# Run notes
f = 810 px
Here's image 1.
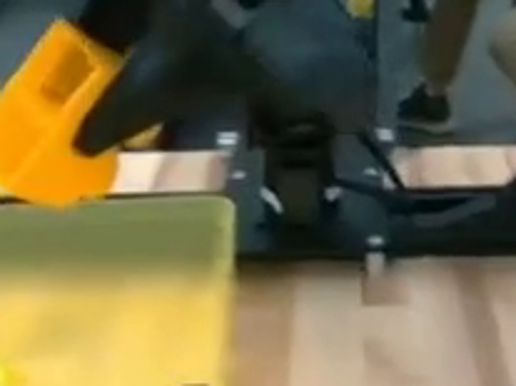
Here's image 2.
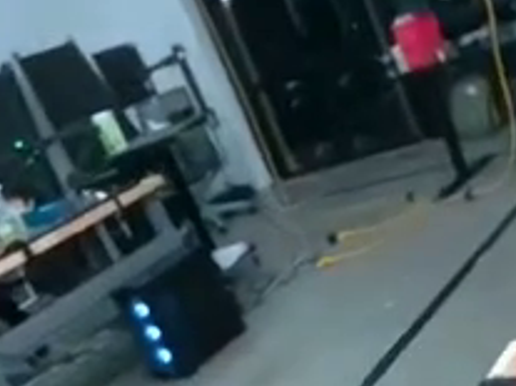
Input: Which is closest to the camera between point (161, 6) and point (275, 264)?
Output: Point (275, 264) is nearer.
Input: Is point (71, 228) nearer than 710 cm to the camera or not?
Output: Yes.
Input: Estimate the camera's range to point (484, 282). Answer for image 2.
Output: Looks like 330.0 cm.
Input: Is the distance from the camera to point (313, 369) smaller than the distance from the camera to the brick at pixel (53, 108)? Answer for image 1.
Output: No.
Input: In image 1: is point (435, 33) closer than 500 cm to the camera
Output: Yes.
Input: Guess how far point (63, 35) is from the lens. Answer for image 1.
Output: It's 35.3 cm away.
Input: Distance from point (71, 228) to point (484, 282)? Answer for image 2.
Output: Somewhere around 186.3 cm.
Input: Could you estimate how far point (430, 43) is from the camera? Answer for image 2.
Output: Roughly 437.6 cm.
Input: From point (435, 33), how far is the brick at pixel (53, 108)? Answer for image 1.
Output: ~228.5 cm
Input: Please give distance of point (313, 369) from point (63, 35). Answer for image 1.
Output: Close to 23.8 cm.
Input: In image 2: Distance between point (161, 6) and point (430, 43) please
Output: Approximately 217.3 cm.
